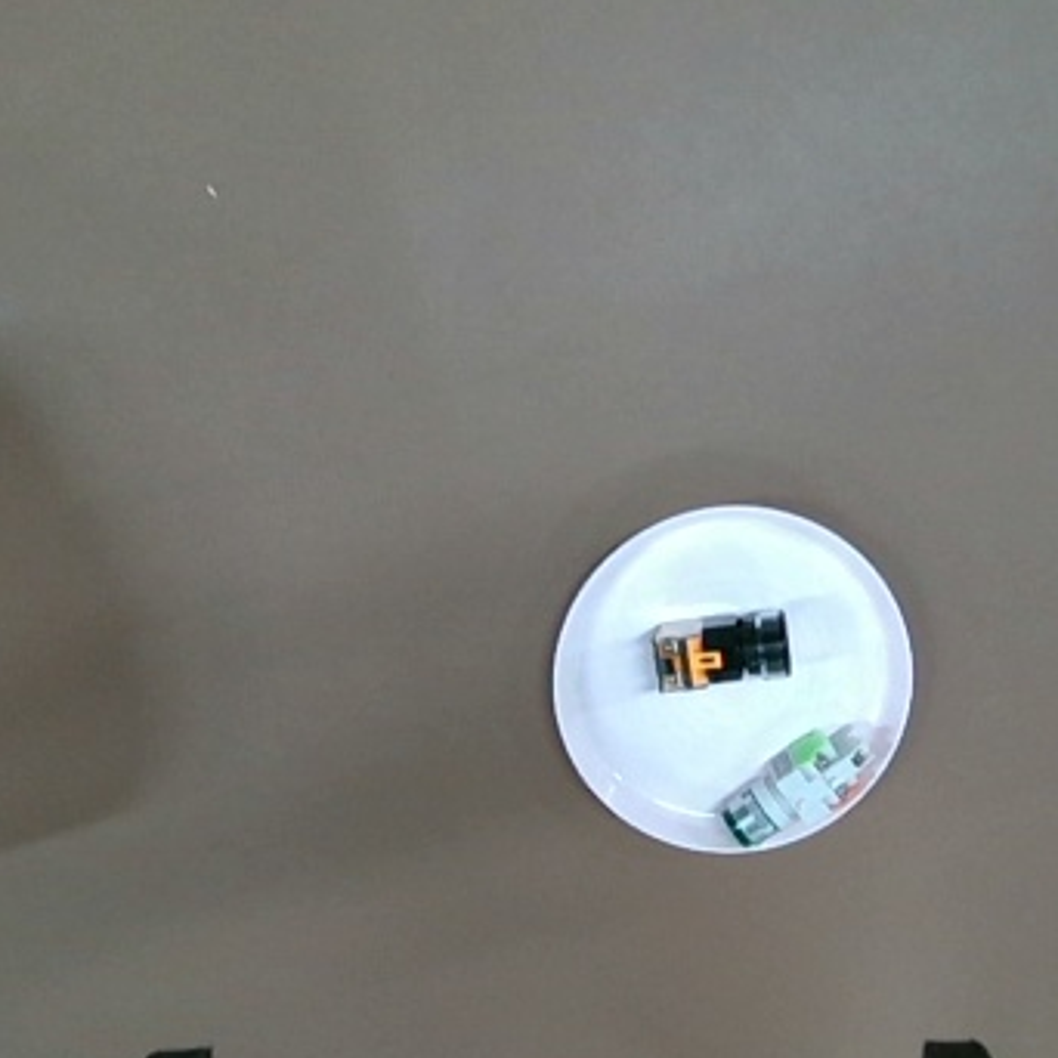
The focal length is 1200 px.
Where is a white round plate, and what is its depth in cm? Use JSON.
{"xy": [663, 759], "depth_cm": 64.0}
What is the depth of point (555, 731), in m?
0.639
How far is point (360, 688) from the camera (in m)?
0.631
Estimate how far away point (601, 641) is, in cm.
62.3
